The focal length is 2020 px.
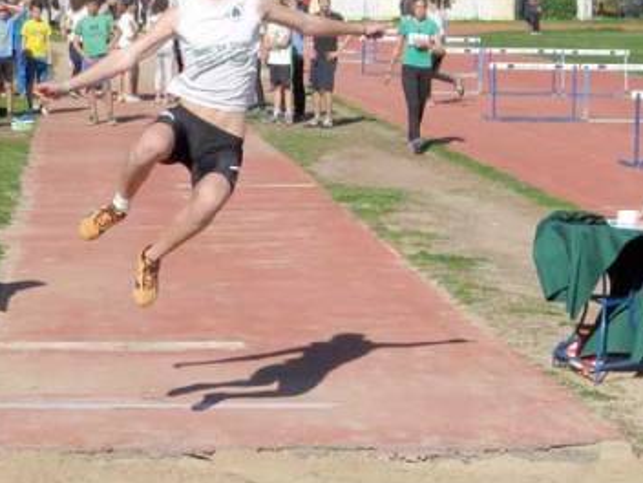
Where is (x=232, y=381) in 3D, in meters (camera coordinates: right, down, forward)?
(-0.47, 0.74, 10.62)

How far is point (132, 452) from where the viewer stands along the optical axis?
8.92 m

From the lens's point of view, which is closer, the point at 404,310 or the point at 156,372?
the point at 156,372

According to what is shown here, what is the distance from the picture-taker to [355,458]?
8970 mm

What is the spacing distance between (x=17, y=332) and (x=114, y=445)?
3.09m

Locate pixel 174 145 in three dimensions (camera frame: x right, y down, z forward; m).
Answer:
(-0.70, -0.46, 9.56)

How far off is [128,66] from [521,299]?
16.3 feet

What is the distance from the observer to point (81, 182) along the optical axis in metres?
21.5

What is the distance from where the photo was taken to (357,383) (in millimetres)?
10581

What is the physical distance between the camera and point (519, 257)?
15954 mm

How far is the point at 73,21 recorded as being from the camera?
30894 millimetres

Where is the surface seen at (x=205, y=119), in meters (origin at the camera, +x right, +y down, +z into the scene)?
(-0.55, -0.58, 9.55)

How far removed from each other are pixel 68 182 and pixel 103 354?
34.0 feet

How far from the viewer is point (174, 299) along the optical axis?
526 inches

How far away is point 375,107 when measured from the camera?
34738mm

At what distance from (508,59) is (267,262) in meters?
33.7

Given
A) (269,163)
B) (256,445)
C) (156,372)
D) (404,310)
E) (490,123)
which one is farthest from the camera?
(490,123)

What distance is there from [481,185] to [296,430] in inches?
498

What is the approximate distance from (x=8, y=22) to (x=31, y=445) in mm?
21512

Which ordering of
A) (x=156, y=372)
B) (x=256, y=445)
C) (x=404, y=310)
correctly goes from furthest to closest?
(x=404, y=310)
(x=156, y=372)
(x=256, y=445)

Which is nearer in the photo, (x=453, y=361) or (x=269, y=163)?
(x=453, y=361)

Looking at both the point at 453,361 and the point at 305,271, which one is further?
the point at 305,271

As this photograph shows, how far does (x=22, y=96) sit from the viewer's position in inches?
1284
